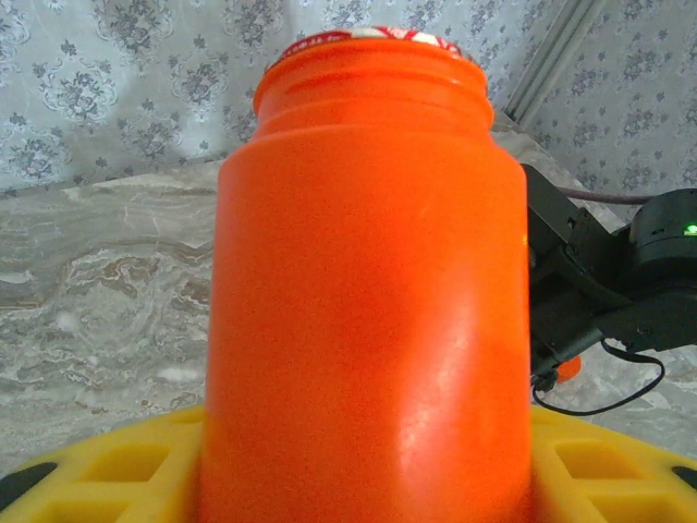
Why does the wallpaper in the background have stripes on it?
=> The wallpaper isn't striped; it has a floral pattern.
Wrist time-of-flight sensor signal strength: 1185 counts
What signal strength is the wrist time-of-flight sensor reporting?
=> It is reporting 1185 counts.
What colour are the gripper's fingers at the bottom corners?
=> They are yellow.
The surface at 589,321: less than 440 mm from camera?
=> yes
the depth at the smooth orange cylindrical bottle at 365,306 (mm)? Number only.
=> 54
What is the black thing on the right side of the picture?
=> It looks like a black robotic arm or similar jointed machine, with a cable attached.
